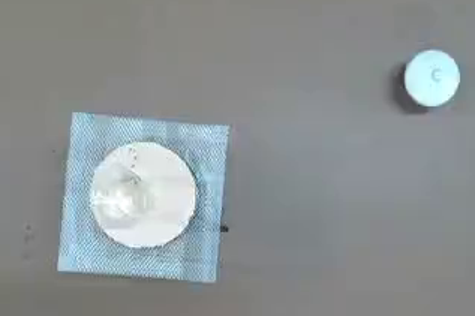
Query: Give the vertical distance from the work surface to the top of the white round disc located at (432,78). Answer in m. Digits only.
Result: 0.033
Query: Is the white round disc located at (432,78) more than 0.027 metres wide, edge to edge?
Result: yes
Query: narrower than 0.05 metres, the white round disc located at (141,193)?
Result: no
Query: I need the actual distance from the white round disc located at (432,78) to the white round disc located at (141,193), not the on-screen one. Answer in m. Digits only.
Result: 0.301
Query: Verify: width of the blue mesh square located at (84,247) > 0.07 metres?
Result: yes
